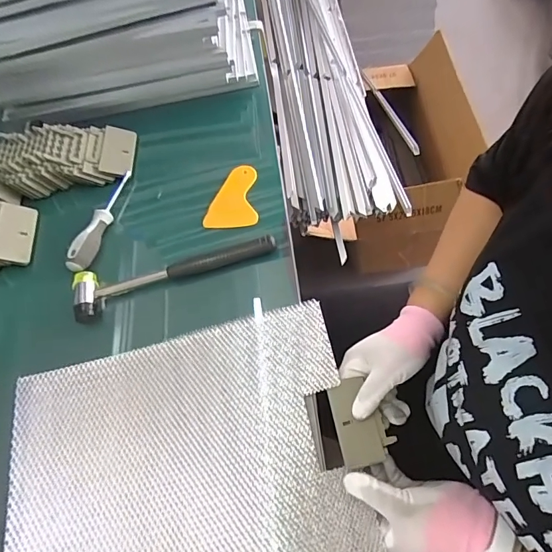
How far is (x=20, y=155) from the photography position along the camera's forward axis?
24.15 inches

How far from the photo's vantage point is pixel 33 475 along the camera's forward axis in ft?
1.462

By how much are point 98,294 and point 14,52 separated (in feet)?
1.050

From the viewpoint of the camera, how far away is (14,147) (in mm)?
622

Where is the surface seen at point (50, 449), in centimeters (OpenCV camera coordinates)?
(-21.7, 17.2, 45.6)

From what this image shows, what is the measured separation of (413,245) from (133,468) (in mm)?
739

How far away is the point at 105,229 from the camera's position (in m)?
0.587

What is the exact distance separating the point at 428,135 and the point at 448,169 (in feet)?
0.429

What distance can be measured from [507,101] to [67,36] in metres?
1.980

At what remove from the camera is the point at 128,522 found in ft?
1.379

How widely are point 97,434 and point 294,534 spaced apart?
0.735ft

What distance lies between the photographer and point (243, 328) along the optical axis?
1.577ft

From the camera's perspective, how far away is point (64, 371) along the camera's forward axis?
0.489m

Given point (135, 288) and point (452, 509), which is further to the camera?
point (135, 288)

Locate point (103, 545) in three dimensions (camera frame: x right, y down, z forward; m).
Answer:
(-0.153, 0.247, 0.415)

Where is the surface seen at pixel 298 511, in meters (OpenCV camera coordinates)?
(0.025, 0.220, 0.393)

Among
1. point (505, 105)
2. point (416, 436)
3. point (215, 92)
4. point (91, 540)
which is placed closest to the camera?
point (91, 540)

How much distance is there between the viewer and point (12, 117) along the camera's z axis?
674 mm

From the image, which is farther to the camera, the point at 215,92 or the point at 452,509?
the point at 215,92

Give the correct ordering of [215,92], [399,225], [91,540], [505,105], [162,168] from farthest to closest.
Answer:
[505,105]
[399,225]
[162,168]
[215,92]
[91,540]

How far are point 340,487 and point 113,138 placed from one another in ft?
1.822

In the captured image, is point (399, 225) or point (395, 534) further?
point (399, 225)

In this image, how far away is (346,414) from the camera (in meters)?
0.423
